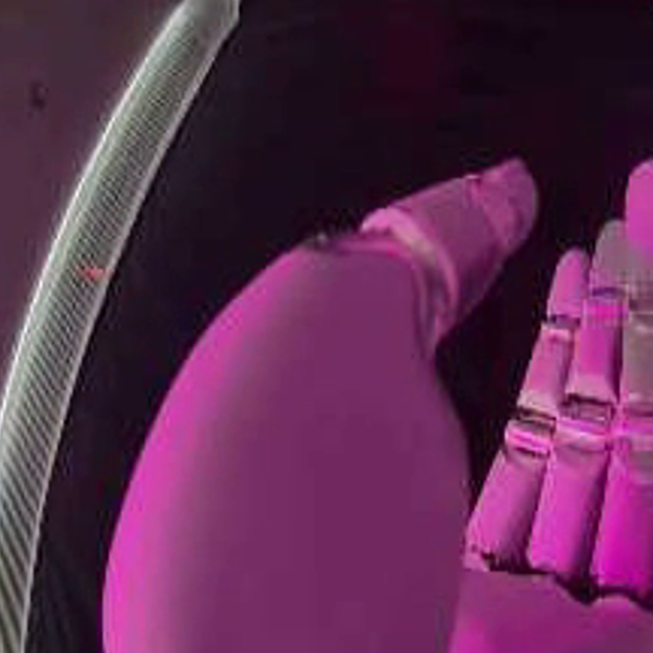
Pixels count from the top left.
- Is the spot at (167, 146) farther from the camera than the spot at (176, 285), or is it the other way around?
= spot at (167, 146)
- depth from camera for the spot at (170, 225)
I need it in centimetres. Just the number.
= 102.7
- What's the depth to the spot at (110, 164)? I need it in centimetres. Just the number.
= 113.0
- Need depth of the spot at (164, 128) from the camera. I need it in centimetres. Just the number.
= 121.7
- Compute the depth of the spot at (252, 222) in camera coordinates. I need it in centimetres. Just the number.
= 84.2
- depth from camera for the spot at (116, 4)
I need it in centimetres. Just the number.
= 109.0
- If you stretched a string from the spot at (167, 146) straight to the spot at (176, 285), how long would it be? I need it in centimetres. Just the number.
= 47.0
